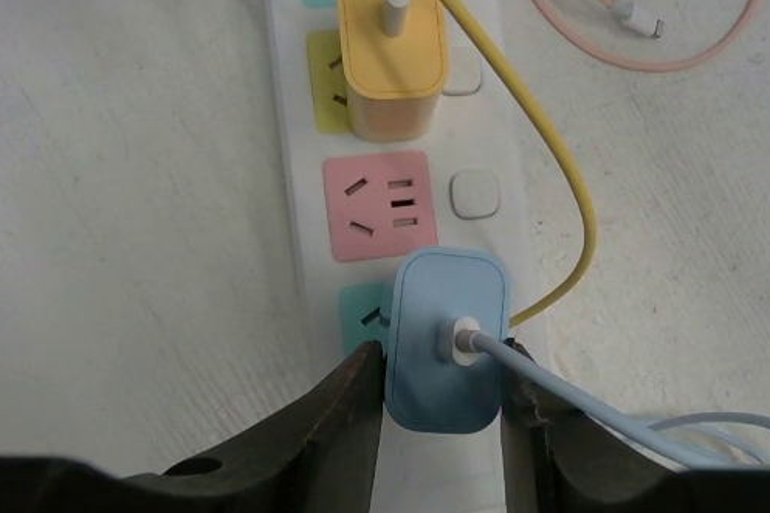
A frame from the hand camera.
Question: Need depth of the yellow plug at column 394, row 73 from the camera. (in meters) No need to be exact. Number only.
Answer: 0.16

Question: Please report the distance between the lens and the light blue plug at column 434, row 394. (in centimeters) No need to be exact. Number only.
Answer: 14

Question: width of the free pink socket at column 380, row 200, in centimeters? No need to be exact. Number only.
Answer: 3

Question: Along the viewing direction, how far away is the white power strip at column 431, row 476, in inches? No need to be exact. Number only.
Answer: 8

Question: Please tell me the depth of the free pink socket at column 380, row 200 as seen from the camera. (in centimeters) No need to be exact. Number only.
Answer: 19

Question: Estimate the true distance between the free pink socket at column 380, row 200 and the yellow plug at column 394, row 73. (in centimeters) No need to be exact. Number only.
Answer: 5

